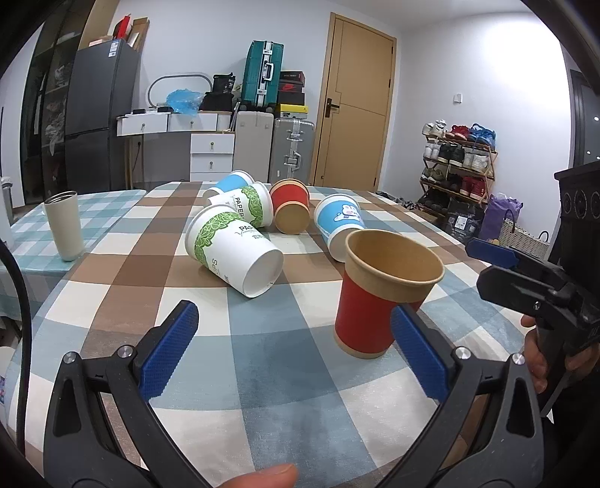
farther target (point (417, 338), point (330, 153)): point (330, 153)
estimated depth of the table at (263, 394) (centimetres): 12.8
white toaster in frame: 0
